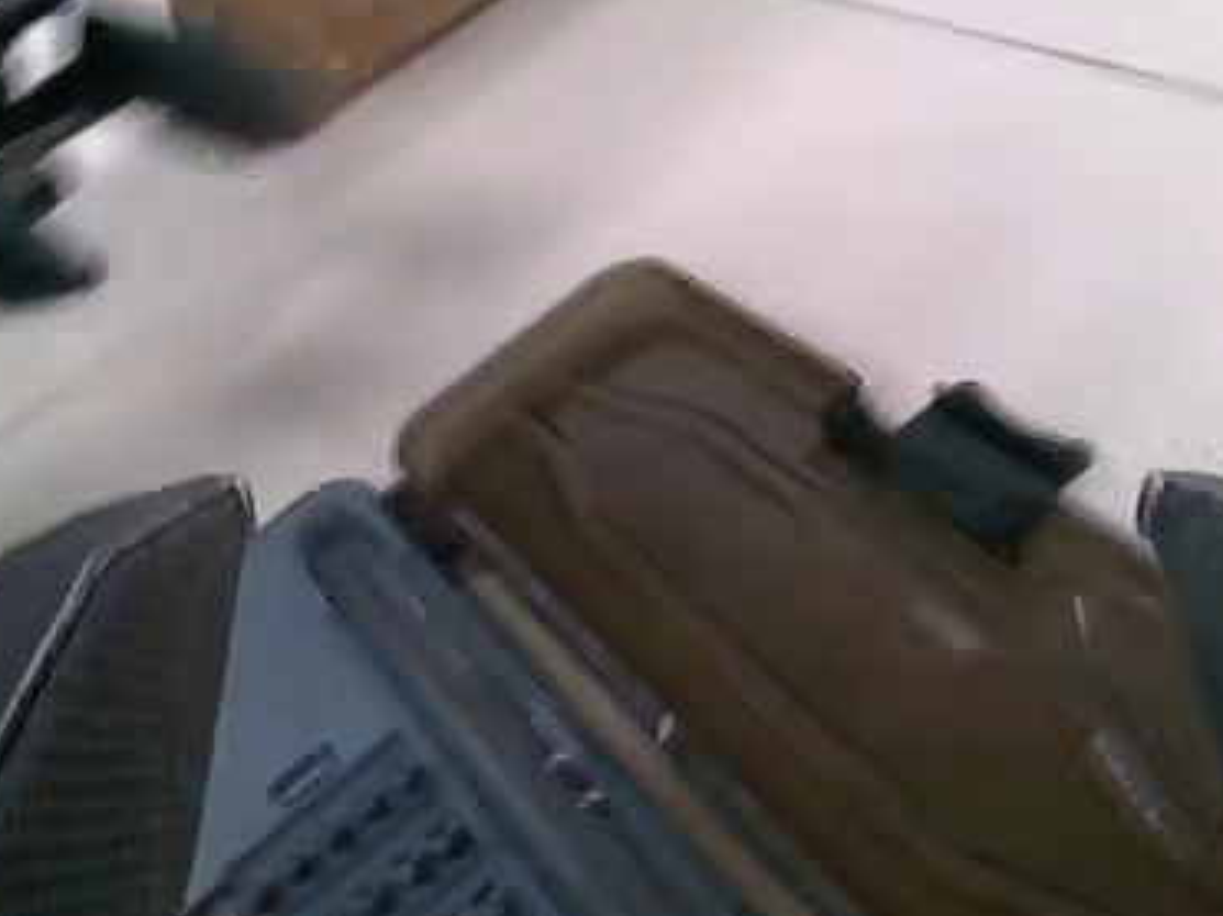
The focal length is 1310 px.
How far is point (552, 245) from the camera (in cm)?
35.8
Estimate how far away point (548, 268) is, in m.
0.351
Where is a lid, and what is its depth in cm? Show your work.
Pixel: (921, 677)
Edges: (742, 827), (1069, 515)
Size in pixels = √((1069 − 742)² + (827 − 515)²) = 452 px
Real size ≈ 7.9 cm
Distance from the camera = focal length × real size / size in pixels = 1310 × 7.9 / 452 = 22.9 cm
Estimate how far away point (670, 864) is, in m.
0.209
